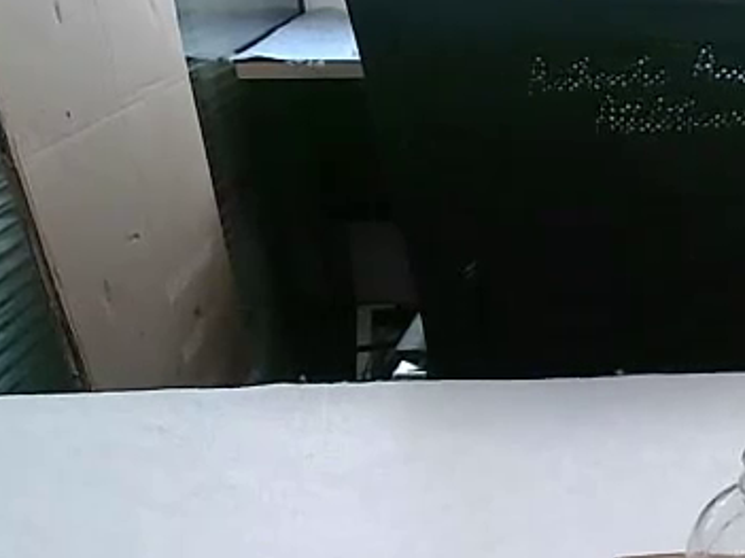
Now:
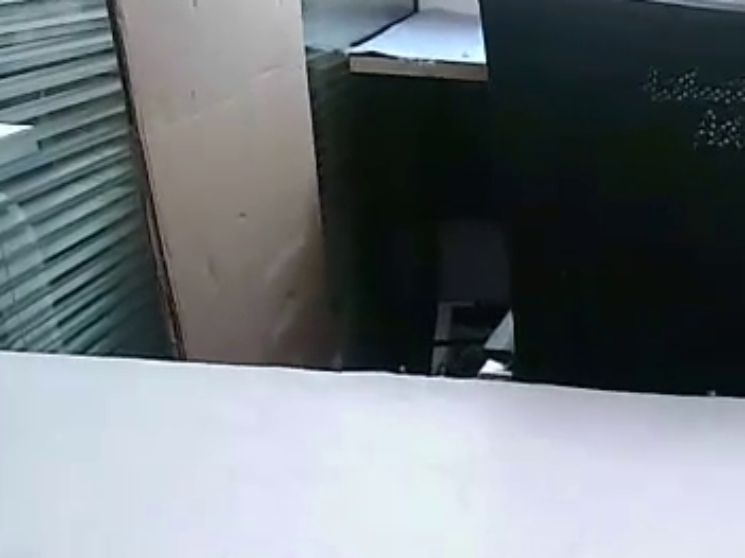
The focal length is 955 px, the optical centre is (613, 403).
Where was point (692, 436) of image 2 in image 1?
[603, 416]
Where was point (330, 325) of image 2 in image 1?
[243, 340]
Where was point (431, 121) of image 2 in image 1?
[328, 123]
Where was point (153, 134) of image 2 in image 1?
[29, 160]
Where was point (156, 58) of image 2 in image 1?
[23, 80]
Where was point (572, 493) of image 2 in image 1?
[483, 486]
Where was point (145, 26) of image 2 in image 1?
[7, 48]
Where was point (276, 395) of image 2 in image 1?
[171, 417]
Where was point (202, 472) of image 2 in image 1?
[95, 503]
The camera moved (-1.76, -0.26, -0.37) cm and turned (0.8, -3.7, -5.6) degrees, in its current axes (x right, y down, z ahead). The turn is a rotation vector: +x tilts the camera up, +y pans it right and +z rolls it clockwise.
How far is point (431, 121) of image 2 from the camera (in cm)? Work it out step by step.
In image 1: (328, 123)
Lens distortion: small
With the camera's turn undone = (328, 123) rotated by (-0.8, 3.7, 5.6) degrees = (422, 119)
Parallax in x = 422 - 431 = -9 px, too small to triangulate
Depth by eye ~ 203.8 cm
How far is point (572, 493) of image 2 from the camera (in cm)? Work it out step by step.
In image 1: (483, 486)
Lens distortion: small
With the camera's turn undone = (483, 486) rotated by (-0.8, 3.7, 5.6) degrees = (537, 489)
Parallax in x = 537 - 572 = -35 px
Pixels from centre = 537 - 613 = -76 px
Depth = (focal length * move right - pixels from centre * move ahead) / parallax = (955 * (-1.76) - (-76) * (-0.37)) / (-35) = (-1680.8 - 28.12) / (-35) = -1708.92 / (-35) = 48.8 cm
